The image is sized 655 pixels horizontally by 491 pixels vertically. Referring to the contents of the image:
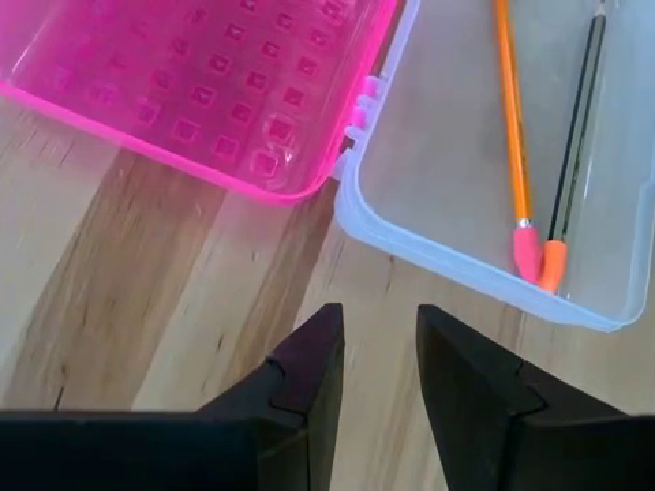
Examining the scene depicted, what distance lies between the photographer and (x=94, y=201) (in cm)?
16.9

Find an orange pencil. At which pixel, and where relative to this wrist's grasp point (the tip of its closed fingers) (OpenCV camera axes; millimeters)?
(512,123), offset (76, -81, 106)

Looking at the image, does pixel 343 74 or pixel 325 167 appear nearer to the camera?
pixel 325 167

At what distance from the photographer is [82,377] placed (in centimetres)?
15.5

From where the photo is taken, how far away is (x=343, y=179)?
0.508 feet

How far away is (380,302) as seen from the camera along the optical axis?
7.29 inches

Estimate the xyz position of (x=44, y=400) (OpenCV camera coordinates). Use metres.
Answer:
(-0.095, 0.052, 0.151)

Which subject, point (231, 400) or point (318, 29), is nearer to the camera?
point (231, 400)

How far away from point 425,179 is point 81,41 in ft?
0.50

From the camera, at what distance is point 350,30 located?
0.21 m

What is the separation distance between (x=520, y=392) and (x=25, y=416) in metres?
0.06

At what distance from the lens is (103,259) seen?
0.17 meters

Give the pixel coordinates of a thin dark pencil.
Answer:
(577,137)

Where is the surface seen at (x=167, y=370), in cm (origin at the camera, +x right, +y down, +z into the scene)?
(-5.8, 4.5, 16.1)

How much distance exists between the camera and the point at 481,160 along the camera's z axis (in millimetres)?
211

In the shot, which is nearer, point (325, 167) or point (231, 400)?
point (231, 400)

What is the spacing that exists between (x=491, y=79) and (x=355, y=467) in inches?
7.66

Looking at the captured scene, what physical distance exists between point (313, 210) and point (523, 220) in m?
0.10

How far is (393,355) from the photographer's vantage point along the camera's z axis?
18.1 centimetres
